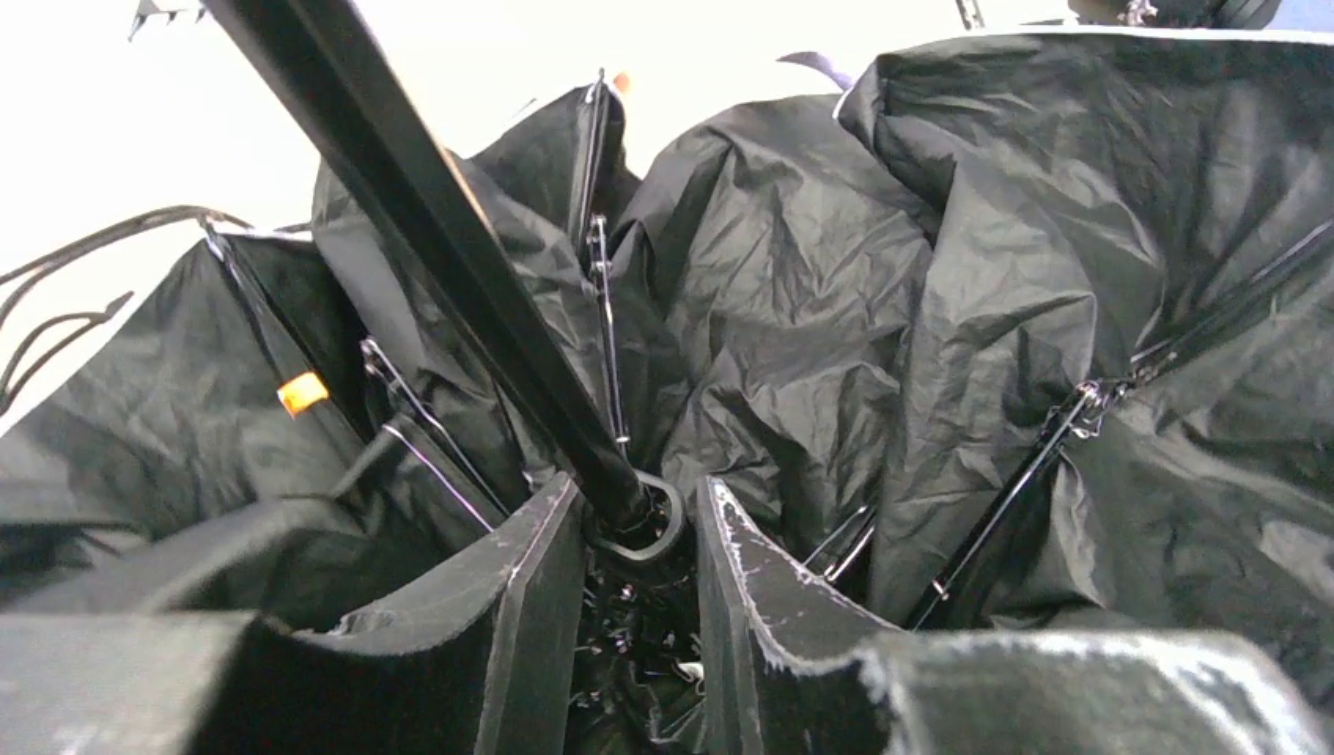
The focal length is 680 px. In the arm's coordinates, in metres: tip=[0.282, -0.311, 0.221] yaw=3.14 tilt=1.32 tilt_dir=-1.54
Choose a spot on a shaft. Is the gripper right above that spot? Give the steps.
Shaft: at (441, 220)
Going straight down, the gripper lands at: (642, 492)
Gap right in the picture: about -0.006 m
Gap up in the picture: about 0.004 m
Picture right, in the arm's axes = (cos(yaw), sin(yaw)) = (cos(3.14), sin(3.14)) = (-1.000, 0.002)
Picture up, in the arm's axes = (-sin(yaw), cos(yaw)) = (-0.002, -1.000)
Move = gap right * picture right + gap up * picture up = -0.006 * (-1.000, 0.002) + 0.004 * (-0.002, -1.000) = (0.006, -0.004) m
New position = tip + move = (0.282, -0.311) + (0.006, -0.004) = (0.288, -0.315) m
Length of the move = sqrt(0.006^2 + (-0.004)^2) = 0.007 m
Lined up (within 0.02 m)? 0.007 < 0.02, so yes
